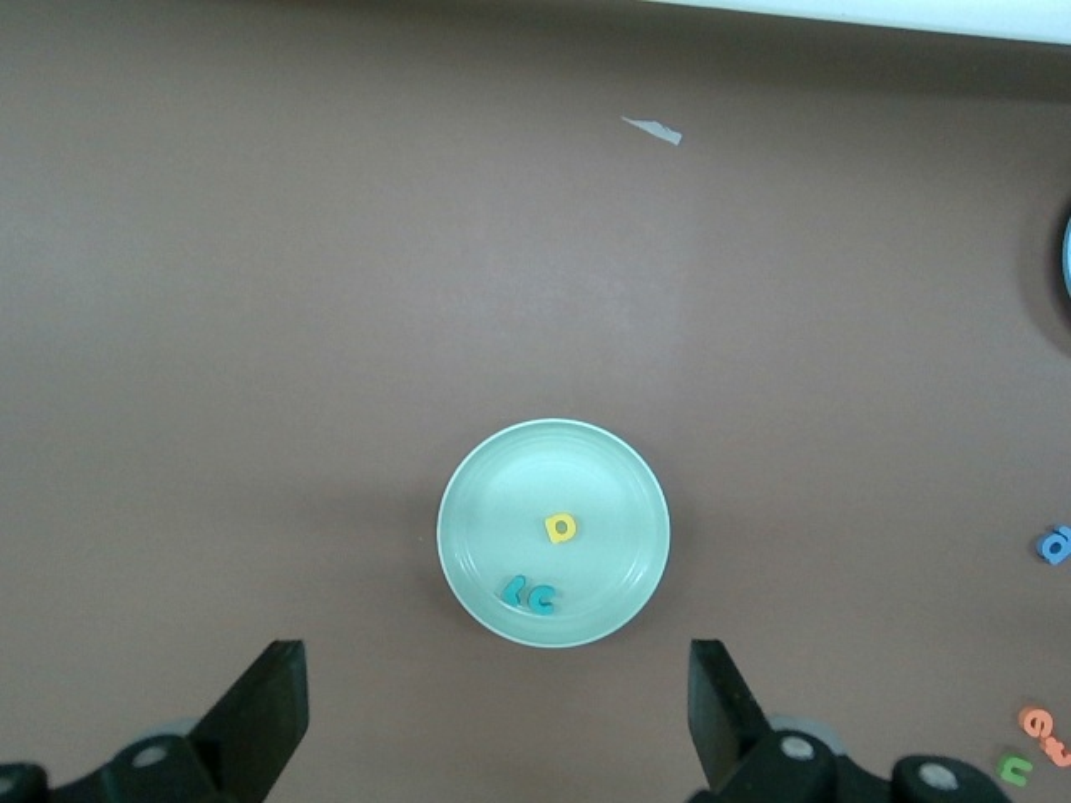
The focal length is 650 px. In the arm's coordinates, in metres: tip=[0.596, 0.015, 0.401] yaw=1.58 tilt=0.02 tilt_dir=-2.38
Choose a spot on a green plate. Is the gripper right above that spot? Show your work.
Green plate: pixel (541, 469)
Where the gripper would land: (535, 446)
Offset right in the image ≈ 0.004 m
Offset up in the image ≈ -0.020 m
Image right, in the arm's axes = (cos(yaw), sin(yaw)) = (cos(1.58), sin(1.58)) = (-0.009, 1.000)
Image up, in the arm's axes = (-sin(yaw), cos(yaw)) = (-1.000, -0.009)
Move = offset right * image right + offset up * image up = 0.004 * (-0.009, 1.000) + (-0.020) * (-1.000, -0.009) = (0.020, 0.004) m
Goal = tip + move = (0.596, 0.015) + (0.020, 0.004) = (0.616, 0.019) m
Distance to move = sqrt(0.020^2 + 0.004^2) = 0.02040 m
Lined up (within 0.02 m)? 0.02040 >= 0.02, so no
